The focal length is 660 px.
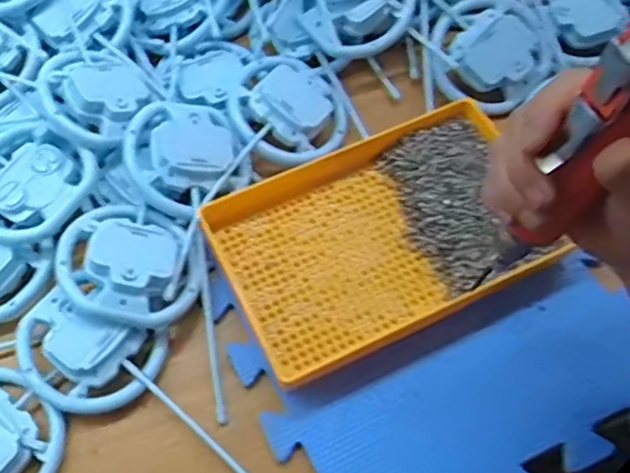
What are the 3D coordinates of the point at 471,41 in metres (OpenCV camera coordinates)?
(0.137, -0.172, 0.596)

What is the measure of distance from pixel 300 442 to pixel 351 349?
0.238 feet

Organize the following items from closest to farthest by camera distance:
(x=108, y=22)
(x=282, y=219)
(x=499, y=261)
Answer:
(x=499, y=261)
(x=282, y=219)
(x=108, y=22)

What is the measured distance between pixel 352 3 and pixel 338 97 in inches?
3.17

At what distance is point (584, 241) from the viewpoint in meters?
0.377

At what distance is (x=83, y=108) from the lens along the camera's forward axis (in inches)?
19.79

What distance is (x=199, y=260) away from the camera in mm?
501

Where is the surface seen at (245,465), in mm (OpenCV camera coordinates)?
(-48, 154, 448)

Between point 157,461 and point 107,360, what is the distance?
7.7 cm

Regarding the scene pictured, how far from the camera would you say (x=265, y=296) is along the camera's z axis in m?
0.493

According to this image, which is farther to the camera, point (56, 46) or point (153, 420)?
point (56, 46)

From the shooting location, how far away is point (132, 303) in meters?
0.454

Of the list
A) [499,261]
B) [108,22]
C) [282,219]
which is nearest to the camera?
[499,261]

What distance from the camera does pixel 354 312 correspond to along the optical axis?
493 mm

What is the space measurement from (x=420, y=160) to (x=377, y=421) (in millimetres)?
206

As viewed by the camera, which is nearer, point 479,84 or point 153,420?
point 153,420

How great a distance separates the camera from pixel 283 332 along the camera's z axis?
481 millimetres

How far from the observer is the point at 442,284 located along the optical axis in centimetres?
50.8

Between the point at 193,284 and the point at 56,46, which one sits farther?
the point at 56,46

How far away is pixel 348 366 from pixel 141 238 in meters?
0.177

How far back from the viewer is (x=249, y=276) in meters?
0.501

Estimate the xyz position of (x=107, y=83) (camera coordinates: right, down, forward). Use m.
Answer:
(-0.167, -0.122, 0.510)

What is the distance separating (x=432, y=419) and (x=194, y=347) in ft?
0.587
